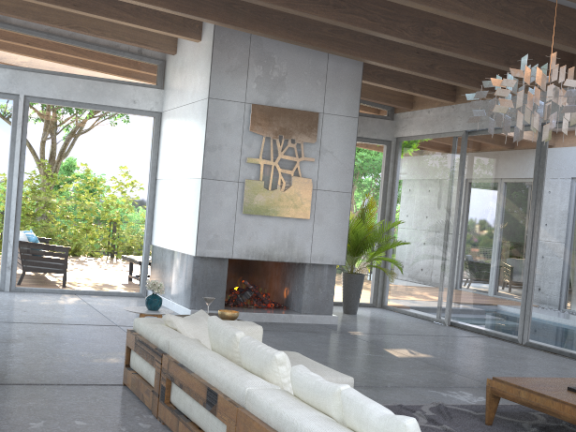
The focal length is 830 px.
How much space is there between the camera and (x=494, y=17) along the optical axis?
801 centimetres

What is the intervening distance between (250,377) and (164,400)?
1.16m

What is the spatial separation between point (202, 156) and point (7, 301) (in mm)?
3029

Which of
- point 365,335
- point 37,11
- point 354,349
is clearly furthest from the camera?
point 37,11

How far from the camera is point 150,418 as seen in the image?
5191 mm

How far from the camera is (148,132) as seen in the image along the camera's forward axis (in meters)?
11.9

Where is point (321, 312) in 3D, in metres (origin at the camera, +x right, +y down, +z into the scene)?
(0.44, 1.26, 10.85)

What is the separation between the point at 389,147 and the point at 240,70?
4.03 meters

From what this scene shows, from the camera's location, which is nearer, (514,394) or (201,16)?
(514,394)

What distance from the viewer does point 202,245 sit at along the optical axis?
32.9 feet

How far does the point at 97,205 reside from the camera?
11.6m

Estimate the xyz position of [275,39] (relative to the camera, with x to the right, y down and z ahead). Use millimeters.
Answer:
(-147, -2058, 9793)

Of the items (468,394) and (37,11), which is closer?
(468,394)

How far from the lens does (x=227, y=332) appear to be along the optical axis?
4815mm

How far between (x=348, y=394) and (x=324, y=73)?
25.0ft

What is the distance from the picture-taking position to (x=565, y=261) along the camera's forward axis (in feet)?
32.7

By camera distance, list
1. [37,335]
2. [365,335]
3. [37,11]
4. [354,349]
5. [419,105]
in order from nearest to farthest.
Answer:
[37,335] → [354,349] → [365,335] → [37,11] → [419,105]

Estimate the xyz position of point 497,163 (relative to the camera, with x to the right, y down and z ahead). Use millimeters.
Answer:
(2772, -691, 11252)

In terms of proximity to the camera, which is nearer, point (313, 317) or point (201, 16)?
point (201, 16)

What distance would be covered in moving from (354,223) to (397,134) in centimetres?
156

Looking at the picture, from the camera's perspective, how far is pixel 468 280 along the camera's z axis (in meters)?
11.6

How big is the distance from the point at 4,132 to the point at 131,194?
195 cm

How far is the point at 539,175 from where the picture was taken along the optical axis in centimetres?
1053
